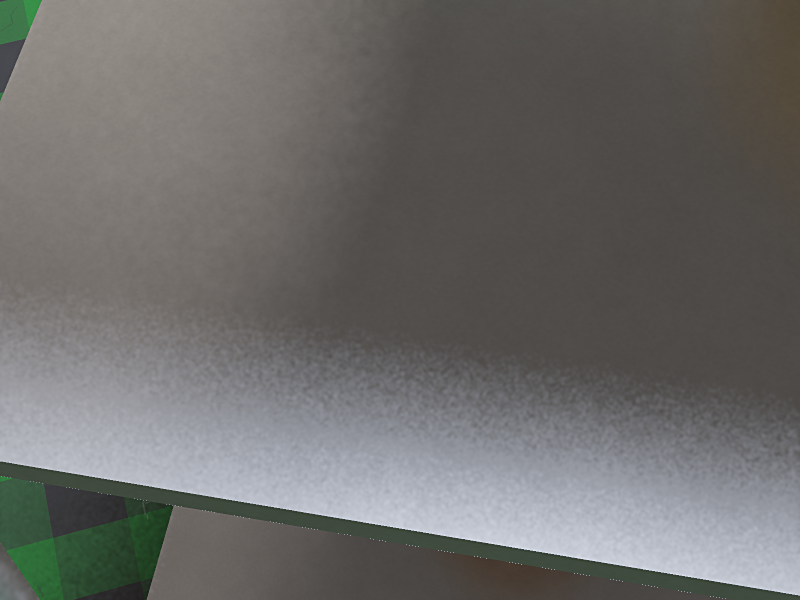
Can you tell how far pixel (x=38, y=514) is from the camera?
Maybe 0.412 meters.
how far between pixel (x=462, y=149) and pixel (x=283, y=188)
Close to 0.030 meters.
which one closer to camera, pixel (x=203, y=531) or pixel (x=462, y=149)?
That's pixel (x=462, y=149).
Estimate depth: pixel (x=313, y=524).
I'd say 0.214 meters.
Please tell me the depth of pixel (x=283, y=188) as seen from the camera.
It's about 0.240 meters away.
